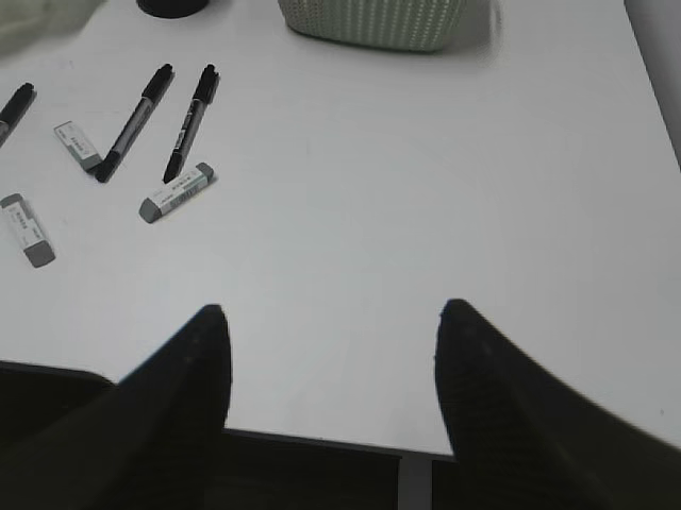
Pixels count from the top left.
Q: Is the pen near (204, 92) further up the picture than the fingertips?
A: yes
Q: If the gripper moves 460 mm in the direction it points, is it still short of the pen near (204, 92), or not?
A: no
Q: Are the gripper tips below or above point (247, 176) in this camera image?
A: below
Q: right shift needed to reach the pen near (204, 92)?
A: no
